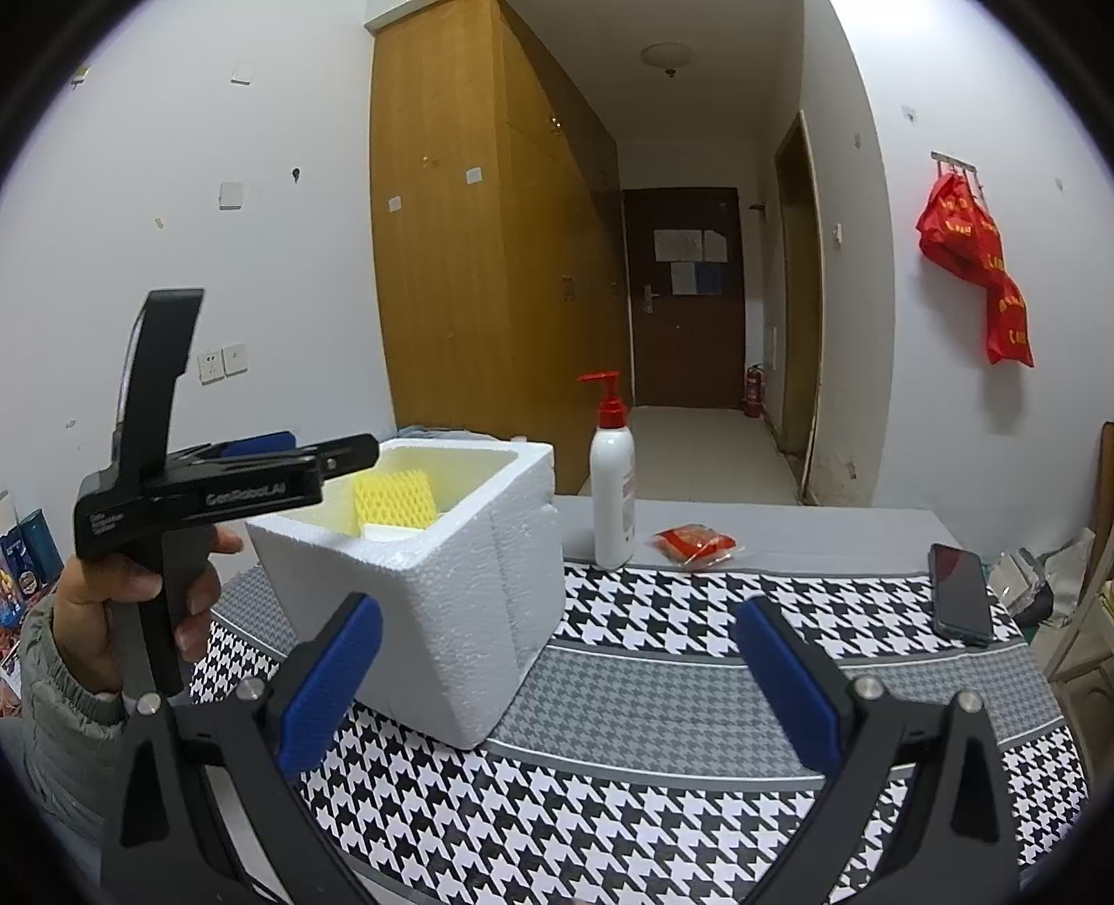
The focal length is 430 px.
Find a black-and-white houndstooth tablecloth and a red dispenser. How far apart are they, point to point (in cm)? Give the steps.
Black-and-white houndstooth tablecloth: at (627, 801), depth ≈ 20.1 cm
Red dispenser: at (613, 488), depth ≈ 40.0 cm
Offset in the image plane ≈ 18.6 cm
Depth offset = 40.0 - 20.1 = 19.9 cm
Distance = √(offset in the image plane² + depth offset²) = √(18.6² + 19.9²) = 27.2 cm
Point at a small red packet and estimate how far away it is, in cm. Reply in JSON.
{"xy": [693, 545], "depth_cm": 42.3}
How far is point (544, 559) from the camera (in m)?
0.321
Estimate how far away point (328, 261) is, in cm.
122.3
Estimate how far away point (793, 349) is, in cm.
232.5
